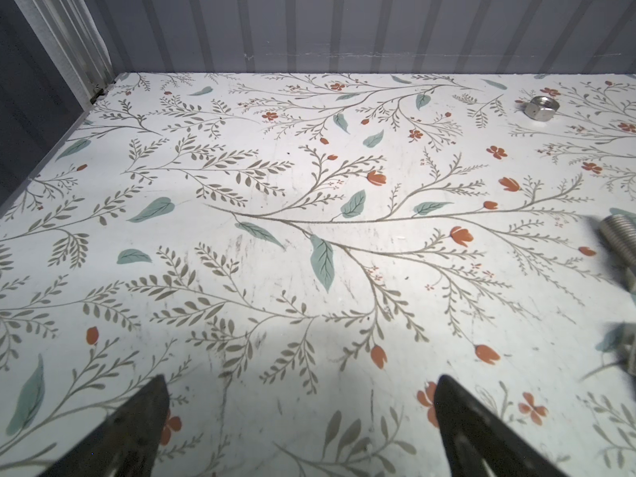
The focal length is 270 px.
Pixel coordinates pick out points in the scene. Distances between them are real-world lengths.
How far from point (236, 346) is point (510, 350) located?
0.145 meters

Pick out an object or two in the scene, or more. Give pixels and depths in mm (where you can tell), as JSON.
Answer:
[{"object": "silver bolt", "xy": [629, 243]}, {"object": "lone nut", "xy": [541, 109], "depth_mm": 275}]

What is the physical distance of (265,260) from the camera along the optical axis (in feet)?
0.565

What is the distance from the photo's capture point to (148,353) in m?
0.135

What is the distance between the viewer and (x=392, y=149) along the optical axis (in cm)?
24.6

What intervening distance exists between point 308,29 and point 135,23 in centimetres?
21.5

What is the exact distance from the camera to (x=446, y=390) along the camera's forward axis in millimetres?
90

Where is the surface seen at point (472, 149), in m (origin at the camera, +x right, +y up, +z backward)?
(0.138, 0.075, -0.250)

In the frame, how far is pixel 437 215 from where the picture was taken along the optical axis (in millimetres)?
202

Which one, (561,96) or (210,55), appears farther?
(210,55)

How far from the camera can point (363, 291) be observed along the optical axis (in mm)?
164

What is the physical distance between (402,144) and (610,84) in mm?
286

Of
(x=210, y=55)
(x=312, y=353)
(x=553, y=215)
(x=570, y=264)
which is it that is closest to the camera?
(x=312, y=353)

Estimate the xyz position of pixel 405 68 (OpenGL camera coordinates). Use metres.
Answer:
(0.117, 0.216, -0.373)

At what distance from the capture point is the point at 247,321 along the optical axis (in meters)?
0.149

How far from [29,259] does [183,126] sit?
157 millimetres

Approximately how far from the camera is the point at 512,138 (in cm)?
26.3

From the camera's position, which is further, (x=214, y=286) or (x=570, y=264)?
(x=570, y=264)
